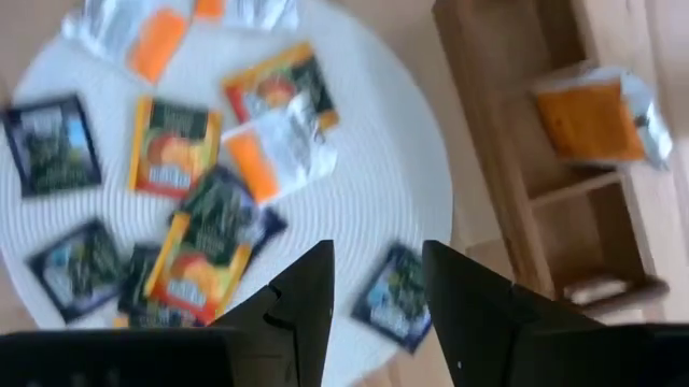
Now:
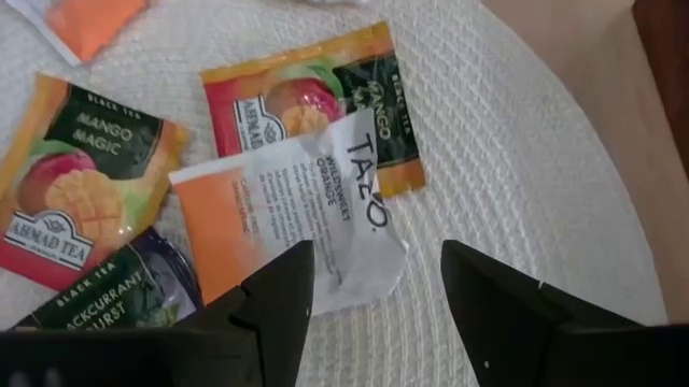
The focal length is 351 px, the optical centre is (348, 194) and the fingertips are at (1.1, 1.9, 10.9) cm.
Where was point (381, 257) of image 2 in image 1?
[324, 158]
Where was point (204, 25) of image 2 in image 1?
[210, 52]
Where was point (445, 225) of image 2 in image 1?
[353, 142]
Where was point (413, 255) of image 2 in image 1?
[339, 155]
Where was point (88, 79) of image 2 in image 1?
[157, 92]
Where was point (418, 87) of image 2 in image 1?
[330, 72]
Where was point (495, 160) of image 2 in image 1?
[373, 109]
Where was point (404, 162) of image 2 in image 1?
[328, 111]
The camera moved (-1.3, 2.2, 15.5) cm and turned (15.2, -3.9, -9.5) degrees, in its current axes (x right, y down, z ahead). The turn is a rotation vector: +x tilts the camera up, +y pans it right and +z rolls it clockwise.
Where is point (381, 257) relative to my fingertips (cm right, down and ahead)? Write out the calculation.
Match in image 1: (324, 158)
Lens distortion: small
With the camera's turn undone = (324, 158) rotated by (-15.2, 3.9, 9.5) degrees = (346, 250)
Disparity in x = 346 - 381 = -35 px
Pixels from centre = 346 - 348 = -2 px
Depth = (focal length · move right - pixels from centre · move ahead) / disparity = (351 · (-1.3) - (-2) · 15.5) / (-35) = (-456.3 - (-31)) / (-35) = -425.3 / (-35) = 12.2 cm
Right of the camera = (x - centre x) · depth / focal length = (381 - 348) · 12.2 / 351 = 1.1 cm
Down from the camera = (y - centre y) · depth / focal length = (257 - 194) · 12.2 / 351 = 2.2 cm
Offset = (right, down, depth) - fingertips = (1.1, 2.2, 12.2) - (1.1, 1.9, 10.9) = (0.0, 0.3, 1.3) cm
If I closed now, would that point be between the fingertips? maybe
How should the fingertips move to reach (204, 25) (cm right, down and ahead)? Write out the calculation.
Match in image 1: (210, 52)
Lens distortion: small
With the camera's turn undone = (210, 52) rotated by (-15.2, 3.9, 9.5) degrees = (261, 137)
Disparity in y = 137 - 25 = 112 px
Pixels from centre = 137 - 194 = -57 px
Depth = (focal length · move down - pixels from centre · move ahead) / disparity = (351 · 2.2 - (-57) · 15.5) / 112 = (772.2 - (-883.5)) / 112 = 1655.7 / 112 = 14.8 cm
Right of the camera ≈ -6.2 cm
Down from the camera ≈ -7.3 cm
Offset = (right, down, depth) - fingertips = (-6.2, -7.3, 14.8) - (1.1, 1.9, 10.9) = (-7.3, -9.2, 3.9) cm
If I closed now, would that point be between the fingertips? no
